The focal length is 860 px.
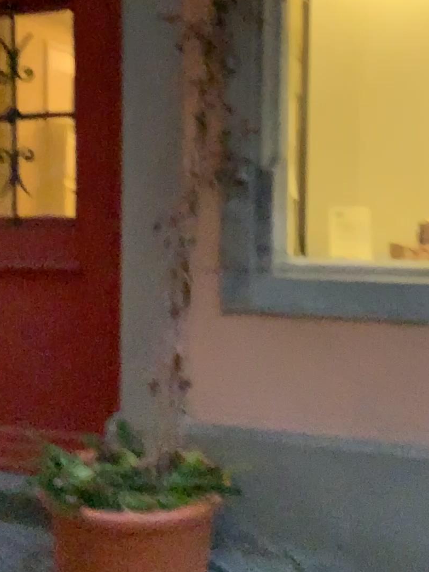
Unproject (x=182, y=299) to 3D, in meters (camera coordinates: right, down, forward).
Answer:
(-0.10, 0.04, 2.77)

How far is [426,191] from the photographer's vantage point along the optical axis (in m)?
3.28

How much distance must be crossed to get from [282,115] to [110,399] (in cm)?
120

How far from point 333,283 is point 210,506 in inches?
29.4

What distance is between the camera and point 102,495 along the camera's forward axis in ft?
8.09

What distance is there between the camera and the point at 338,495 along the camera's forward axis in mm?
2619

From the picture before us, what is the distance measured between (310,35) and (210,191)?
1.07m

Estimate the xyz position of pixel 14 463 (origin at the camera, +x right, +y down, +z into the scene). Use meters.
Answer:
(-0.73, 0.64, 3.23)

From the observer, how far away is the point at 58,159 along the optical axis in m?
4.60

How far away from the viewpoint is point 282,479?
106 inches

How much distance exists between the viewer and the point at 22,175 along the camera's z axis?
182 inches

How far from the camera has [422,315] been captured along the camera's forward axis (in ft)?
8.21

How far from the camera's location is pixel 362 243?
330 cm

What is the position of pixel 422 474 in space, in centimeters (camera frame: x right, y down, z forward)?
(60, 55, 251)

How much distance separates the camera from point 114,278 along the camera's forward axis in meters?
3.11

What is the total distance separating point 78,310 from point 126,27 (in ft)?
3.38

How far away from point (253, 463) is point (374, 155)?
4.39ft
